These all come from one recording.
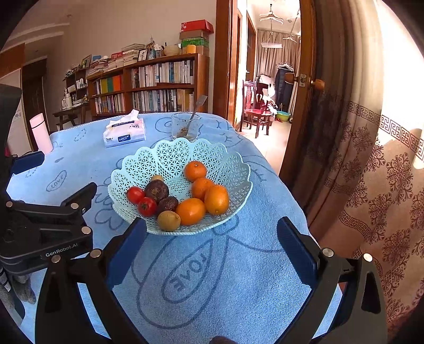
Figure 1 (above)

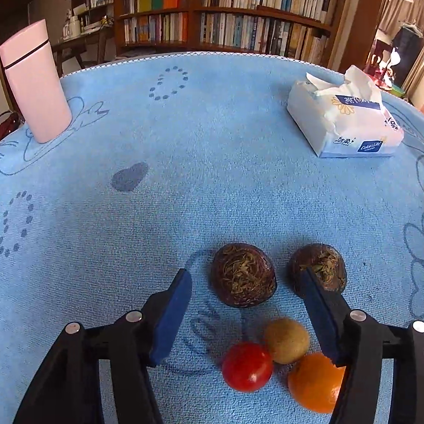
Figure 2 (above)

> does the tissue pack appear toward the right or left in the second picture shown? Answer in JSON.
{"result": "right"}
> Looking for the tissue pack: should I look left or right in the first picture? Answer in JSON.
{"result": "left"}
